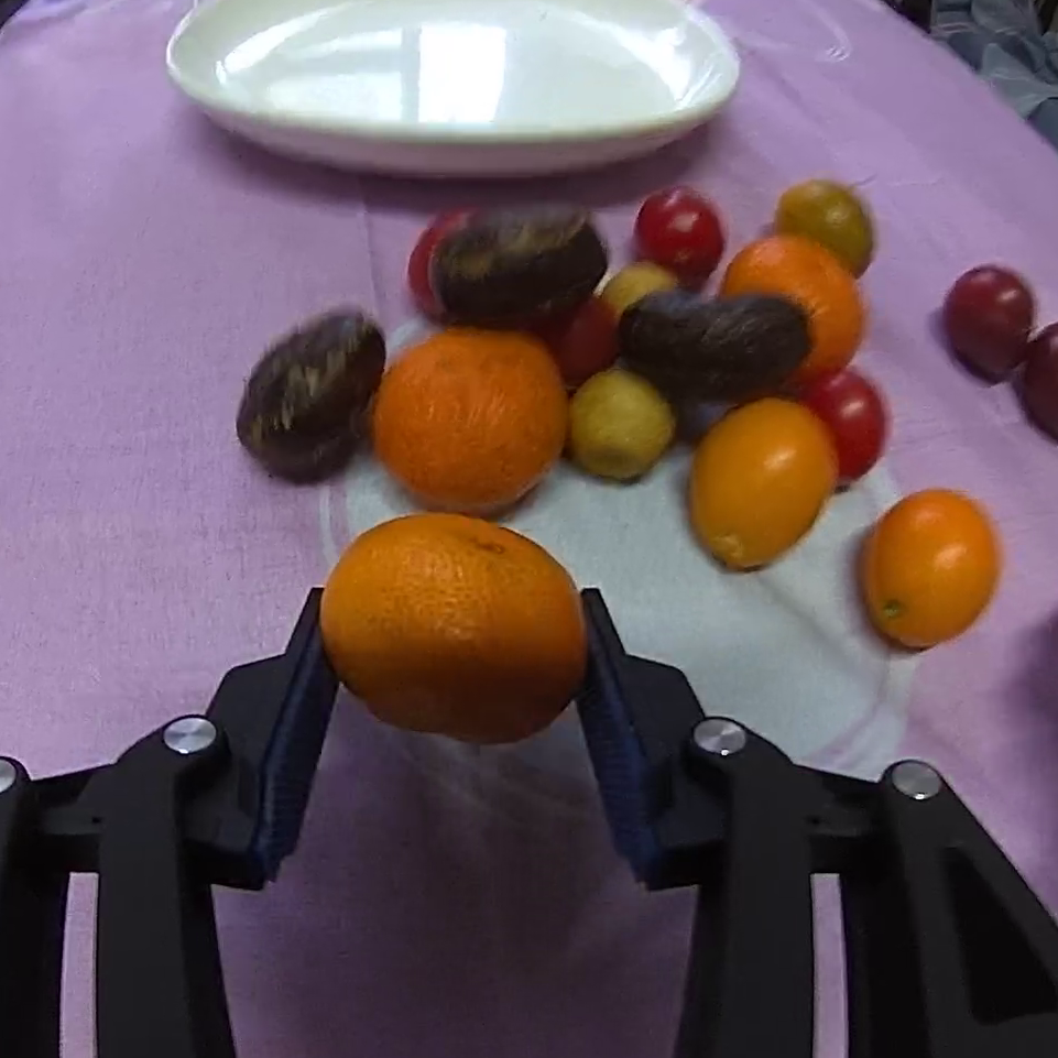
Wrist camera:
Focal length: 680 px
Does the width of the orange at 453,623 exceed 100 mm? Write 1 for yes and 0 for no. 0
